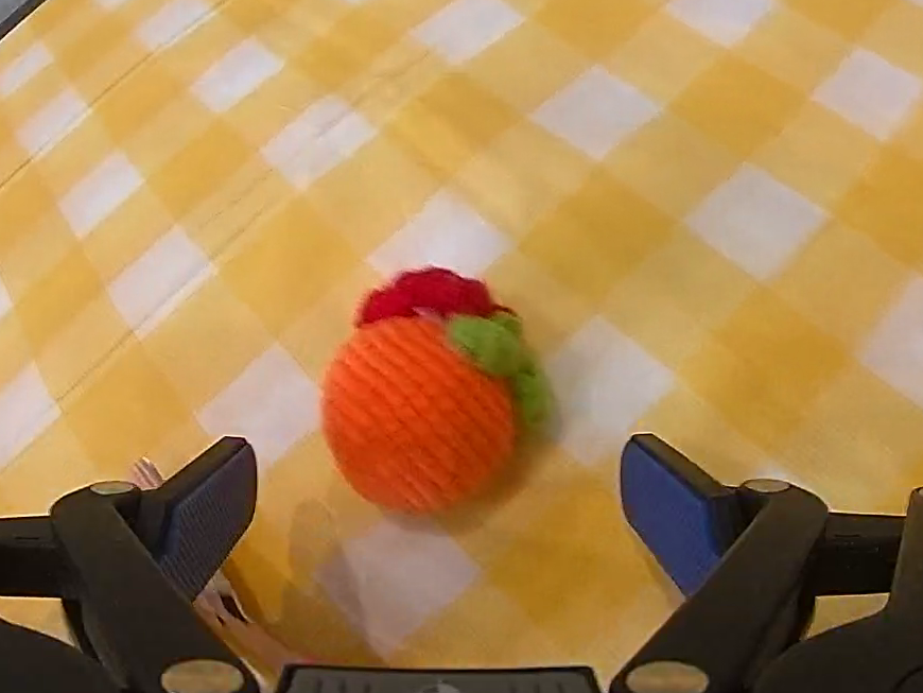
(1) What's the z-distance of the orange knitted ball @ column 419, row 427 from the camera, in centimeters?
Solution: 13.9 centimeters
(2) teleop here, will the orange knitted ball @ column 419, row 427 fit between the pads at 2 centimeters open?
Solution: No
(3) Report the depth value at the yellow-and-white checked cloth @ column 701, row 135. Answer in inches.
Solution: 7.9 inches
